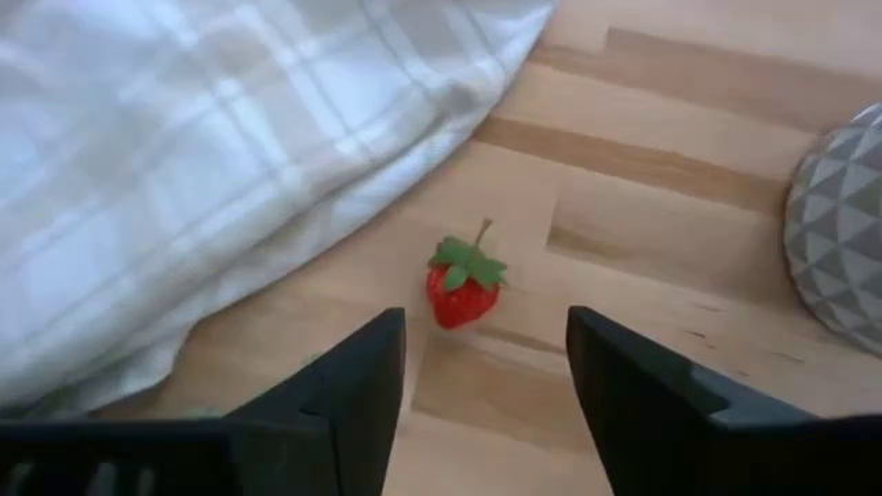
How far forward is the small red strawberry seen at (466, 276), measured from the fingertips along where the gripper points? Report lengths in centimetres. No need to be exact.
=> 8 centimetres
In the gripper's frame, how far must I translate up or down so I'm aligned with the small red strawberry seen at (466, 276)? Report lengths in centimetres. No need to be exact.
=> 2 centimetres down
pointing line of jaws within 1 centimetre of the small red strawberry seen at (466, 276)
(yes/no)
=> no
